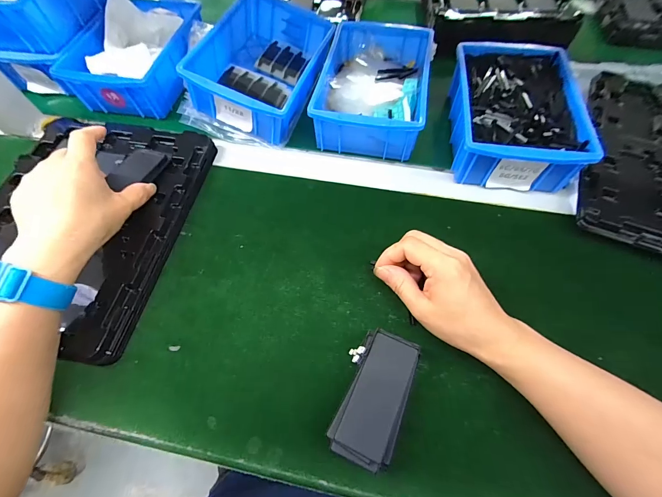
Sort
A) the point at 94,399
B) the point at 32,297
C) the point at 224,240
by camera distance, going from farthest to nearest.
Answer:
the point at 224,240, the point at 94,399, the point at 32,297

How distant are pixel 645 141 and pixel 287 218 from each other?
46.3cm

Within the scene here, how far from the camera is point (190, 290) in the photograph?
325mm

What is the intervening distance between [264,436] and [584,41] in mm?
823

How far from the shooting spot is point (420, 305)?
0.867ft

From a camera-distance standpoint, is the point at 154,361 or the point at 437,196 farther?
the point at 437,196

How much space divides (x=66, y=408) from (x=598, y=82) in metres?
0.747

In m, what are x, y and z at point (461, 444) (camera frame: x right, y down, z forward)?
(0.107, 0.161, 0.255)

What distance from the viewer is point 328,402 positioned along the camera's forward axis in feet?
0.887

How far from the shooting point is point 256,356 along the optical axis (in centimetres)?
29.2

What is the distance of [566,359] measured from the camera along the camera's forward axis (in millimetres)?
243

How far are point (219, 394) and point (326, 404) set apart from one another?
0.096 meters

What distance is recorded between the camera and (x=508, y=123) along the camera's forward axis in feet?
1.160

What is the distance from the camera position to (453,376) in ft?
0.911

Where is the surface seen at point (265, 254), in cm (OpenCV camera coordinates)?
(-7.1, 0.7, 34.2)

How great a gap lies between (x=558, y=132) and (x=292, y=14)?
38.7 centimetres

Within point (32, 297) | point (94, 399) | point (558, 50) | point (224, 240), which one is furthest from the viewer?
point (558, 50)

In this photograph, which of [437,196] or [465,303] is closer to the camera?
[465,303]

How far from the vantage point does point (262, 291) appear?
32.2cm

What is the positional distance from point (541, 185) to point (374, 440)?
0.332 meters

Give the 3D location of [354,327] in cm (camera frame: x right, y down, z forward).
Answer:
(2.3, 7.6, 30.1)

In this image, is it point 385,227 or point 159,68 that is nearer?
point 385,227

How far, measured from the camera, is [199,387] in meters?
0.279
